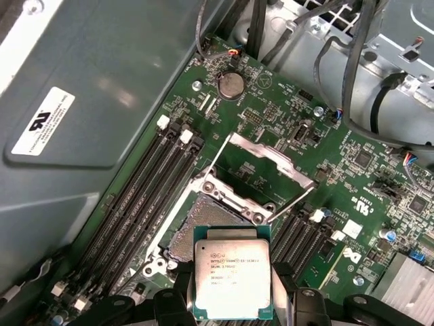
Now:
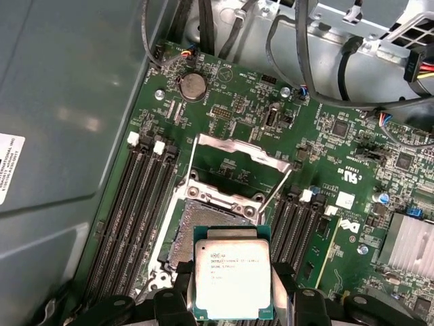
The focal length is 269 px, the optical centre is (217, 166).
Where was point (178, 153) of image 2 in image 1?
[202, 146]
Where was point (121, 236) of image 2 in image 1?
[128, 214]
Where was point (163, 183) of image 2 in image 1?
[180, 171]
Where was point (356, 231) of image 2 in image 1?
[356, 262]
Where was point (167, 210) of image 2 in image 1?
[178, 199]
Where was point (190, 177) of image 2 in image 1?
[209, 172]
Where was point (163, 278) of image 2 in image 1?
[159, 263]
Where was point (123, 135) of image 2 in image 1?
[153, 116]
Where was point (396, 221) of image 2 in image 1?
[397, 261]
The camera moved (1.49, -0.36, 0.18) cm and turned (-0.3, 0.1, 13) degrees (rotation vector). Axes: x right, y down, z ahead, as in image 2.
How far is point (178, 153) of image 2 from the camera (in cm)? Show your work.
Match in image 1: (202, 146)
Lens distortion: small
With the camera's turn undone = (202, 146) rotated by (0.3, -0.1, -13) degrees = (197, 149)
Disparity in x = 197 − 178 = 19 px
Pixels from centre = 197 − 217 = -20 px
Depth = (focal length × move right − pixels from centre × move ahead) / disparity = (269 × 1.49 − (-20) × 0.18) / 19 = (400.81 − (-3.6)) / 19 = 404.41 / 19 = 21.3 cm
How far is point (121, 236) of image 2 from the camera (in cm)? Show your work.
Match in image 1: (128, 214)
Lens distortion: small
With the camera's turn undone = (128, 214) rotated by (0.3, -0.1, -13) degrees = (140, 231)
Disparity in x = 140 − 121 = 19 px
Pixels from centre = 140 − 217 = -77 px
Depth = (focal length × move right − pixels from centre × move ahead) / disparity = (269 × 1.49 − (-77) × 0.18) / 19 = (400.81 − (-13.86)) / 19 = 414.67 / 19 = 21.8 cm
